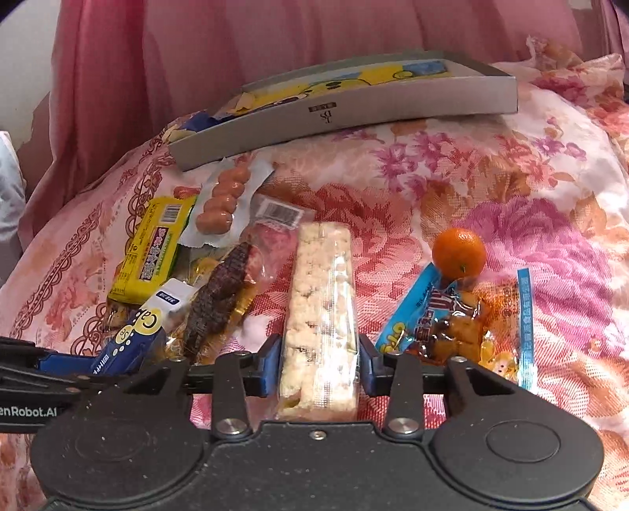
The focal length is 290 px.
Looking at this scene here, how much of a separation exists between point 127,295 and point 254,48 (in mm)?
564

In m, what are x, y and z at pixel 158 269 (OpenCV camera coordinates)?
(-0.128, -0.002, 0.211)

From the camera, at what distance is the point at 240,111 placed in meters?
0.39

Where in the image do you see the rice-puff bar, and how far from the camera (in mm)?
[320, 315], 133 mm

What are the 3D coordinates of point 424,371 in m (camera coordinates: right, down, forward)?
(0.035, 0.033, 0.089)

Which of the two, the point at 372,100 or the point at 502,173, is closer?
the point at 502,173

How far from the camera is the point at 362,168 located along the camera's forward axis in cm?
21.7

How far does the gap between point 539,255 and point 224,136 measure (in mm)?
287

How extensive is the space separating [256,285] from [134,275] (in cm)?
11.2

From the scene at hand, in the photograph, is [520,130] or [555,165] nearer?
[555,165]

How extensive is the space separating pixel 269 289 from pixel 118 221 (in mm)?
217

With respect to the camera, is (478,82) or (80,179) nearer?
(478,82)

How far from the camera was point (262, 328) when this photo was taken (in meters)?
0.17

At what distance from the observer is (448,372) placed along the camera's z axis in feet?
0.27

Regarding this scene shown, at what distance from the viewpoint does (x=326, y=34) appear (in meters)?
0.45

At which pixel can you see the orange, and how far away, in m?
(459, 254), 0.168 m

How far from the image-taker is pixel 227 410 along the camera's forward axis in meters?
0.06

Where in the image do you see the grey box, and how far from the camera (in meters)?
(354, 106), 0.220 meters

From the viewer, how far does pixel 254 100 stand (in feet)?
1.38

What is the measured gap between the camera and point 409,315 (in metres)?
0.16
